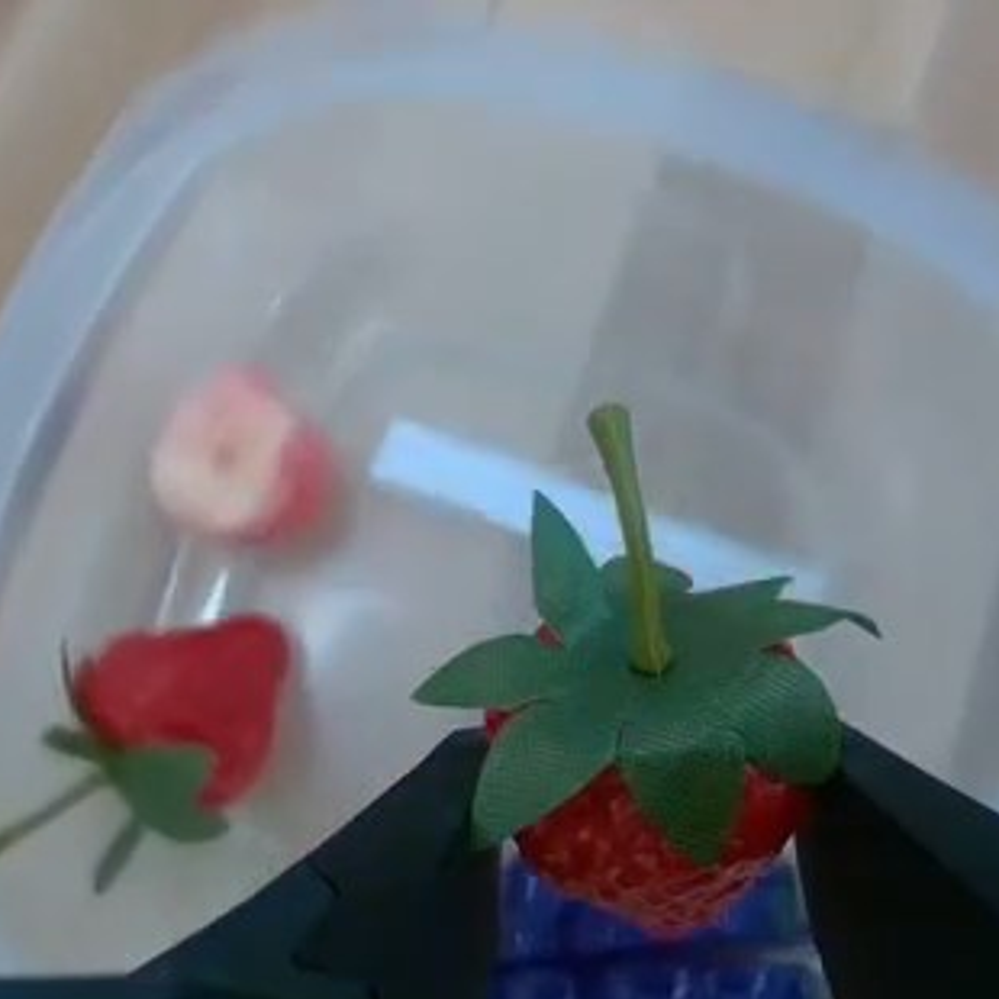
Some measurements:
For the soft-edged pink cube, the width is 29 millimetres.
